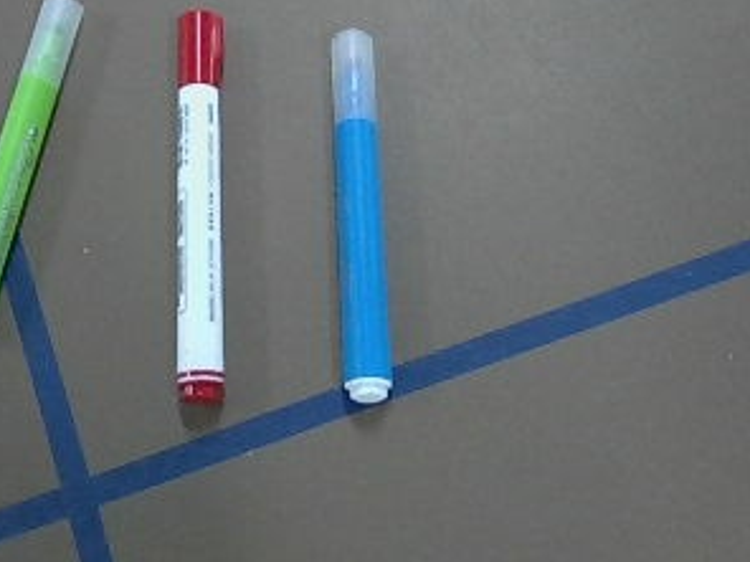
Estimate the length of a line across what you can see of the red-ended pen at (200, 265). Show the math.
True size ≈ 14.5 cm
Opposite edges: (200, 11), (200, 406)
Size in the image = 406 - 11 = 395 px
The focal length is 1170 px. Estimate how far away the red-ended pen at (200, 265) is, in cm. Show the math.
Distance = focal length · true size / size in the image = 1170 · 14.5 / 395 = 42.9 cm
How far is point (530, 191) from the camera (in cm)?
40.5
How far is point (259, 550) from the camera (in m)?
0.37
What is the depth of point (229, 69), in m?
0.44
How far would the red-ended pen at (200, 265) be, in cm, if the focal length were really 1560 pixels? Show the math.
Distance = focal length · true size / size in the image = 1560 · 14.5 / 395 = 57.3 cm
